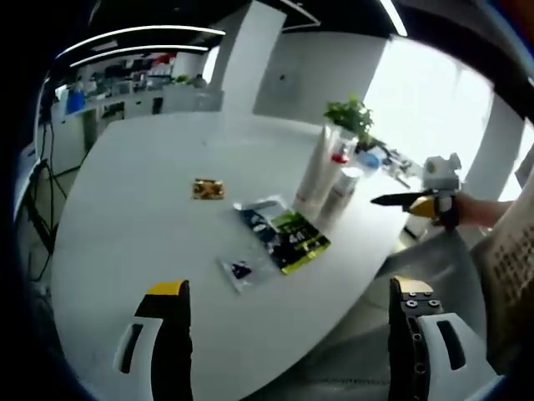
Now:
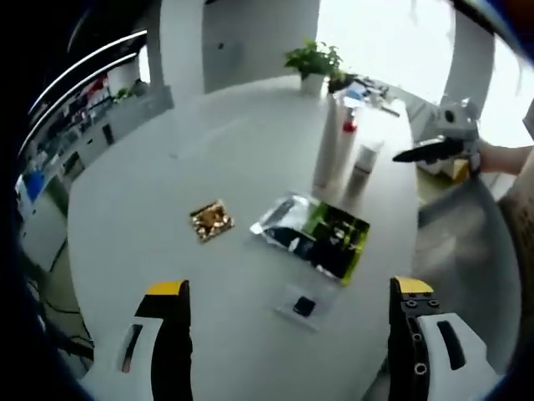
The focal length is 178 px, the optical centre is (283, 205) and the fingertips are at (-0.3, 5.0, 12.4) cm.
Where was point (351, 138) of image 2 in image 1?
[337, 168]
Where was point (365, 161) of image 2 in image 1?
[340, 184]
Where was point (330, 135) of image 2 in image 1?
[317, 158]
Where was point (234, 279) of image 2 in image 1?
[203, 229]
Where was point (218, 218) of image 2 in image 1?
[214, 190]
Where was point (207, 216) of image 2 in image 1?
[207, 186]
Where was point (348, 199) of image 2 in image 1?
[322, 219]
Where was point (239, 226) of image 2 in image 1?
[227, 200]
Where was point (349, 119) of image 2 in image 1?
[340, 152]
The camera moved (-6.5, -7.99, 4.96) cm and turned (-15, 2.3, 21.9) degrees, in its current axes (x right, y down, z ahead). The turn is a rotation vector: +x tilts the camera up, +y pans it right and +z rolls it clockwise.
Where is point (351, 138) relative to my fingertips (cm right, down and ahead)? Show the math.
Match in image 1: (337, 168)
Lens distortion: too large to triangulate
Depth by eye ≈ 25.7 cm
Right of the camera ≈ 11.0 cm
Down from the camera ≈ -10.8 cm
Offset = (right, down, depth) − fingertips = (11.0, -10.8, 25.7) − (-0.3, 5.0, 12.4) = (11.3, -15.8, 13.3) cm
Is that point where the fingertips would close? no
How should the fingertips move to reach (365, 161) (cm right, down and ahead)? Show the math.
Match in image 1: (340, 184)
Lens distortion: too large to triangulate
Depth by eye ≈ 23.3 cm
Right of the camera ≈ 11.8 cm
Down from the camera ≈ -6.3 cm
Offset = (right, down, depth) − fingertips = (11.8, -6.3, 23.3) − (-0.3, 5.0, 12.4) = (12.1, -11.3, 10.9) cm
Is that point where the fingertips would close? no
